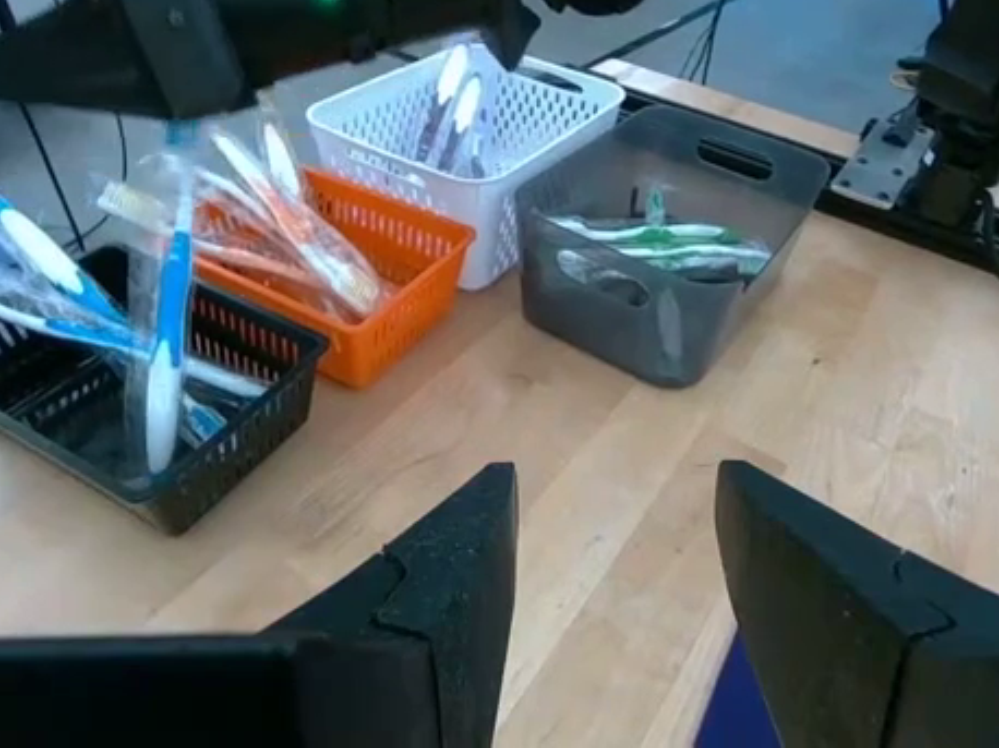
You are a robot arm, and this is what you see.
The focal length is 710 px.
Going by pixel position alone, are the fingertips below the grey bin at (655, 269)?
Yep.

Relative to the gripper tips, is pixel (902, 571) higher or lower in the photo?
Lower.

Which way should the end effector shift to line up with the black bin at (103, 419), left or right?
left

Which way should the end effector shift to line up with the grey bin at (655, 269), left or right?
right

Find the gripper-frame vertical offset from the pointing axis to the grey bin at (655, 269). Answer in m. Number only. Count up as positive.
-0.023

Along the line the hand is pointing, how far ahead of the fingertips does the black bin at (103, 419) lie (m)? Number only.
0.221

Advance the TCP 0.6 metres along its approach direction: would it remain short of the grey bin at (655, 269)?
Nope.

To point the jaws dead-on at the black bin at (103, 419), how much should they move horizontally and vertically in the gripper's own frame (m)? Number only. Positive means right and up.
(-0.232, -0.090)

